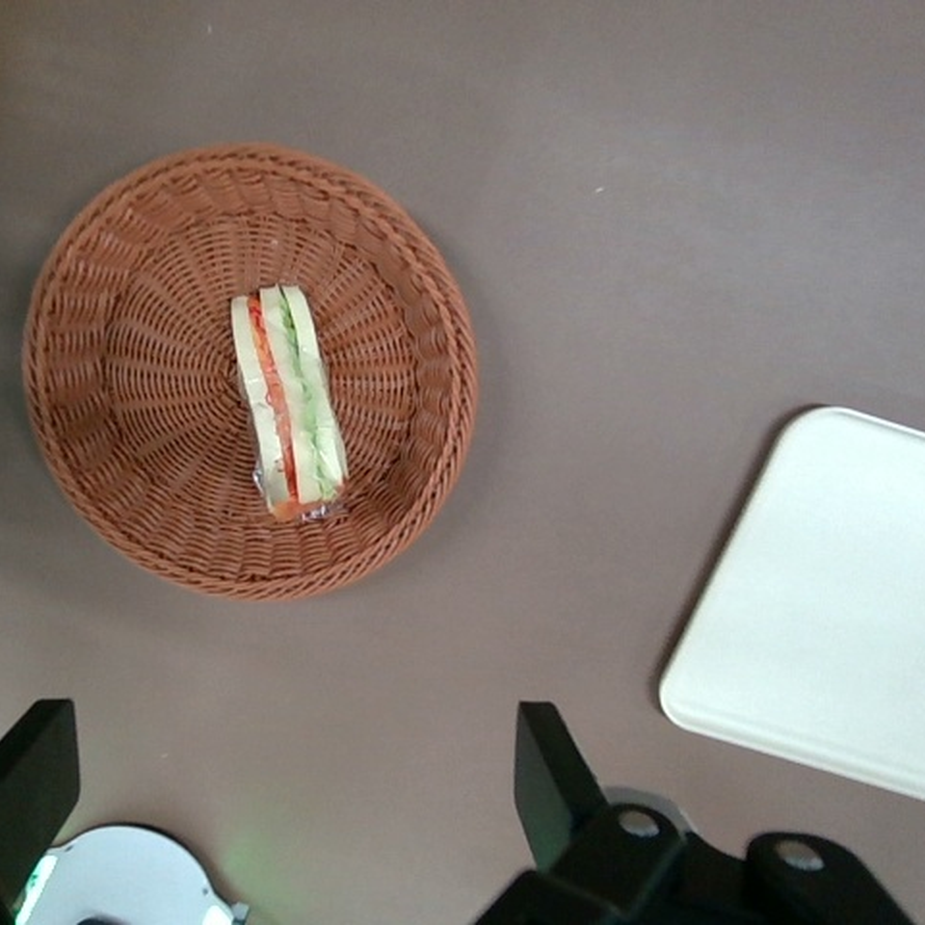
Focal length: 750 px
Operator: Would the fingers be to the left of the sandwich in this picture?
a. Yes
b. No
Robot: b. No
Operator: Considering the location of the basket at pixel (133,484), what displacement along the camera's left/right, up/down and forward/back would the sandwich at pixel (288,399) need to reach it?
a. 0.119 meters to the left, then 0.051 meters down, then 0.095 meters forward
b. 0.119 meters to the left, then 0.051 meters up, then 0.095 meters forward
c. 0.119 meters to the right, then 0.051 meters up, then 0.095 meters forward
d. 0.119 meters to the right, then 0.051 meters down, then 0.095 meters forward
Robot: a. 0.119 meters to the left, then 0.051 meters down, then 0.095 meters forward
